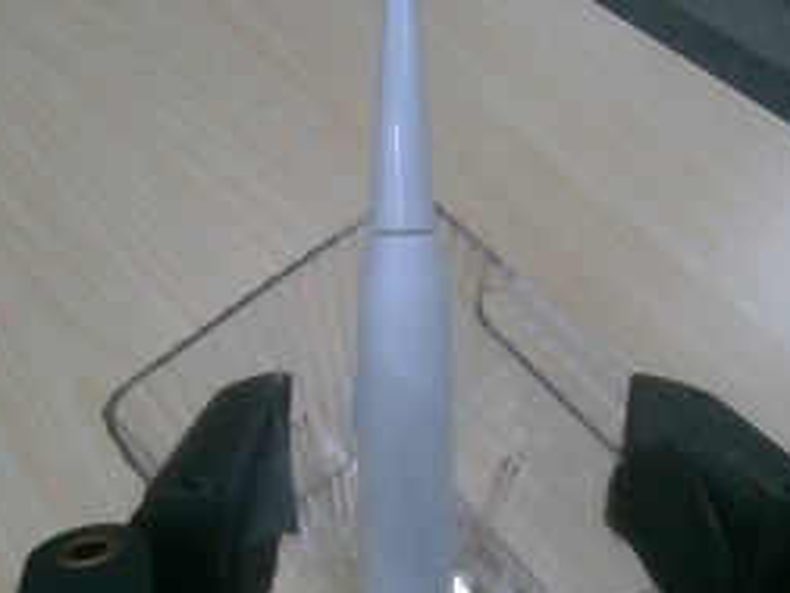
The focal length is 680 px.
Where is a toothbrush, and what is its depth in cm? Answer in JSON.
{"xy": [405, 368], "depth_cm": 14.7}
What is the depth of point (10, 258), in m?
0.300
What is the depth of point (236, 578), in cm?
7.2
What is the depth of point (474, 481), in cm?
22.9
